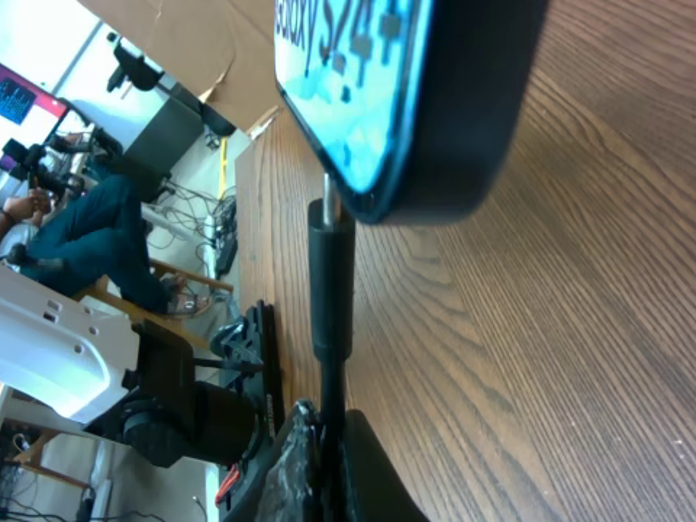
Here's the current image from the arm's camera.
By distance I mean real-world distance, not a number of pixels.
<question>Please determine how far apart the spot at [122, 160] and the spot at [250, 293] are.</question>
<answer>345.7 centimeters</answer>
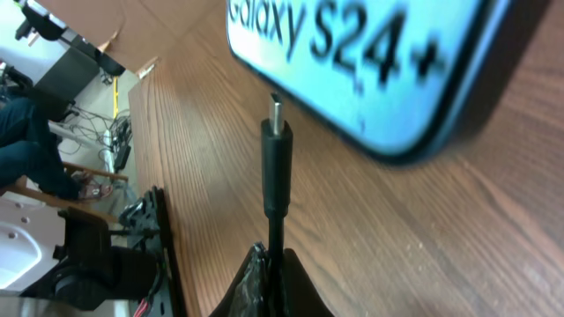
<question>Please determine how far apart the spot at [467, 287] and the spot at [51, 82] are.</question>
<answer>404.7 centimeters</answer>
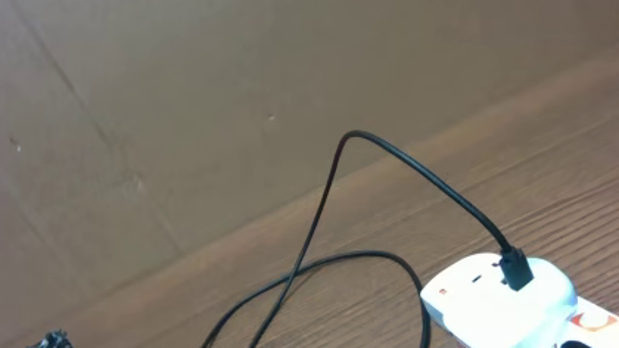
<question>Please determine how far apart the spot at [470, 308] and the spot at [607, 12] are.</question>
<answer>52.9 centimeters</answer>
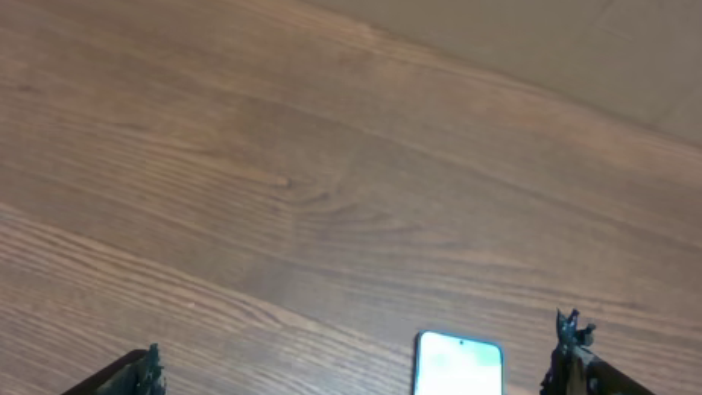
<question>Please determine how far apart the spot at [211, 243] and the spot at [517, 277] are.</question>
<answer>28.7 centimeters</answer>
